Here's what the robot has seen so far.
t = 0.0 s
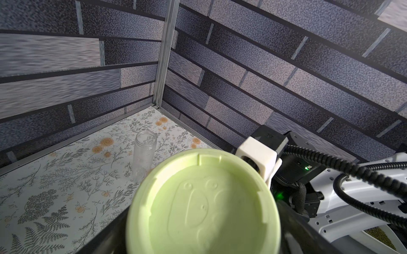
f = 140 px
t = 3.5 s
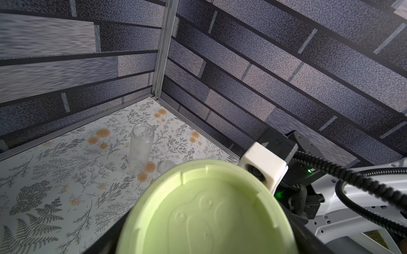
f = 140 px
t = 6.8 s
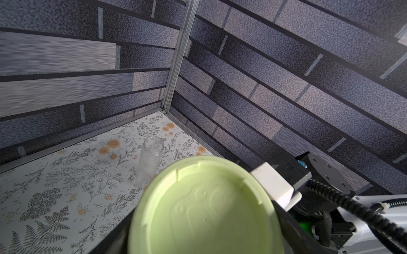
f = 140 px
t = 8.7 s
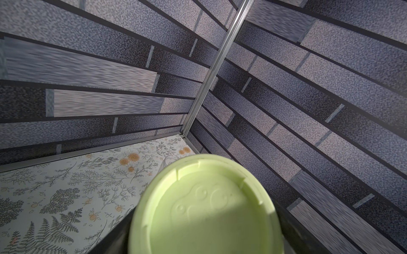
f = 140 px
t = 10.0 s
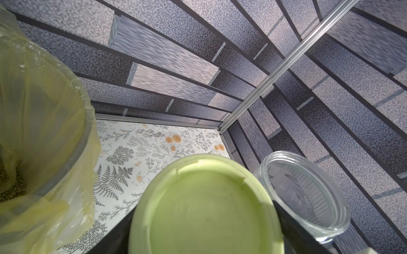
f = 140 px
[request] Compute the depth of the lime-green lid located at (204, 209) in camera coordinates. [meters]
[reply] 0.085 m
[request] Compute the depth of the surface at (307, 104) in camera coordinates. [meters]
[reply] 0.595 m
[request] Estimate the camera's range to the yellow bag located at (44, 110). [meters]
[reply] 0.210 m
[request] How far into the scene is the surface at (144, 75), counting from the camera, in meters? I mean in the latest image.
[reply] 0.456 m
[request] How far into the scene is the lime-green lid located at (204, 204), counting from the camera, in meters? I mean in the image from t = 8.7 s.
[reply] 0.085 m
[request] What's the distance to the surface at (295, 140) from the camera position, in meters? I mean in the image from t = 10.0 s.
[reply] 0.617 m
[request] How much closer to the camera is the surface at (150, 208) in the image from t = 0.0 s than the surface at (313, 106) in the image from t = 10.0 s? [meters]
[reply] 0.507 m
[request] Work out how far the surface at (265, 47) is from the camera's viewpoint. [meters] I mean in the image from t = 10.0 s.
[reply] 0.566 m
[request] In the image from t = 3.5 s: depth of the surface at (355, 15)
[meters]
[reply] 0.389 m
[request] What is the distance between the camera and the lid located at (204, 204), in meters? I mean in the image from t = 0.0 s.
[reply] 0.079 m
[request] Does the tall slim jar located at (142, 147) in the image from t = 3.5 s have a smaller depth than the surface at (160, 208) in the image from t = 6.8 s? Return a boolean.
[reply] false
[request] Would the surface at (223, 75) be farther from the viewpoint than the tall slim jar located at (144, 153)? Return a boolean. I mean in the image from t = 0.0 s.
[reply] true
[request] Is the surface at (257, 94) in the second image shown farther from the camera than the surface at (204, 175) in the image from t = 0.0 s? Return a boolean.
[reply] true
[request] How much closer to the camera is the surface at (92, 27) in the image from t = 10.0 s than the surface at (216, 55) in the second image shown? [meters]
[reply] 0.278 m
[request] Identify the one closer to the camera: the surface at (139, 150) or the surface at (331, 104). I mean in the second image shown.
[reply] the surface at (139, 150)
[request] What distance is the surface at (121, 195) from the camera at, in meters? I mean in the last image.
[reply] 0.374 m
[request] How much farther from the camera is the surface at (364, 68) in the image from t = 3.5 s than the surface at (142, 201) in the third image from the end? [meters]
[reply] 0.348 m
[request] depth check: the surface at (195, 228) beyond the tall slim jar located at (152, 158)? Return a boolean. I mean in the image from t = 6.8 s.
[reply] false
